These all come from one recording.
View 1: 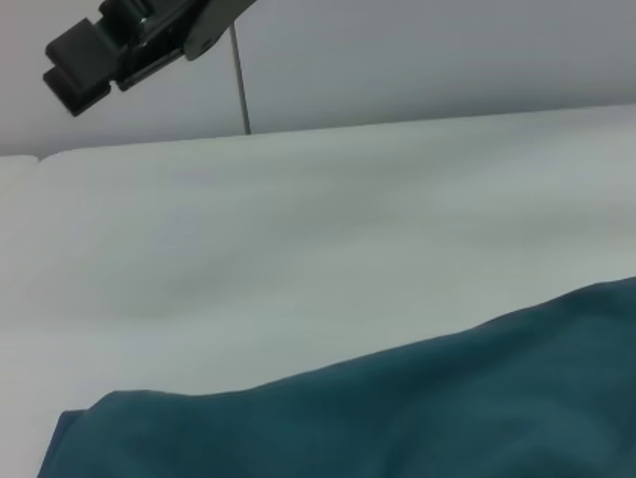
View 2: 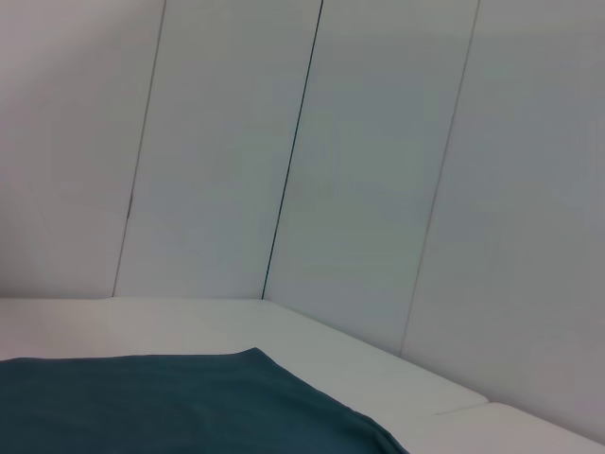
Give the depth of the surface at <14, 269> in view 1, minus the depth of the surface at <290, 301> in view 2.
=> -0.728 metres
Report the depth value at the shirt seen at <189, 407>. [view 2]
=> 0.652 metres
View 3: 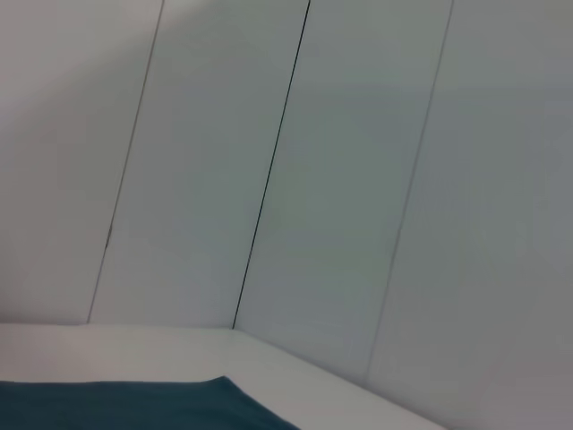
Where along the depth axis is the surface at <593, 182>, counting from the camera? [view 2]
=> 0.887 metres
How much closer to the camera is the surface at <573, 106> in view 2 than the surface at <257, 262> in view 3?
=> 0.414 metres
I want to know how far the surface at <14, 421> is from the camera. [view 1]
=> 0.412 metres
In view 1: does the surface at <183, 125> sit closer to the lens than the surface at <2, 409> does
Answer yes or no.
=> No
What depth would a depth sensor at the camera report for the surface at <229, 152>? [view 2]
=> 1.216 metres
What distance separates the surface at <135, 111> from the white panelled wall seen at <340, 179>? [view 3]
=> 0.453 metres
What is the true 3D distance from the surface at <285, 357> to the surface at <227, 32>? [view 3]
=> 0.715 metres
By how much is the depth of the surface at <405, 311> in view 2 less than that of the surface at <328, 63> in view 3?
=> 0.187 metres
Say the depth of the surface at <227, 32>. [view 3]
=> 1.195 metres
